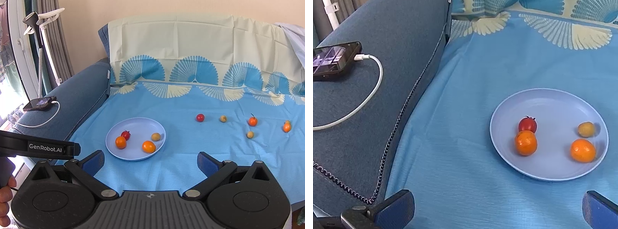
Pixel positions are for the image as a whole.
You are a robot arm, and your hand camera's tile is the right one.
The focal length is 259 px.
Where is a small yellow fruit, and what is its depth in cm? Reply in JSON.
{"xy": [586, 129], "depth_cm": 41.8}
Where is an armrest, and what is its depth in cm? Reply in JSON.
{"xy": [342, 111], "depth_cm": 28.0}
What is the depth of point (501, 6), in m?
0.659
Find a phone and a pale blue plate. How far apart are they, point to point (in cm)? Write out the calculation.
Phone: pixel (316, 68), depth ≈ 28.9 cm
Pale blue plate: pixel (549, 103), depth ≈ 47.0 cm
Offset in the image plane ≈ 35.1 cm
Depth offset = 47.0 − 28.9 = 18.1 cm
Distance = √(offset in the image plane² + depth offset²) = √(35.1² + 18.1²) = 39.5 cm
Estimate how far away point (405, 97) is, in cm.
43.2
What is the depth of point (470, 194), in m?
0.354
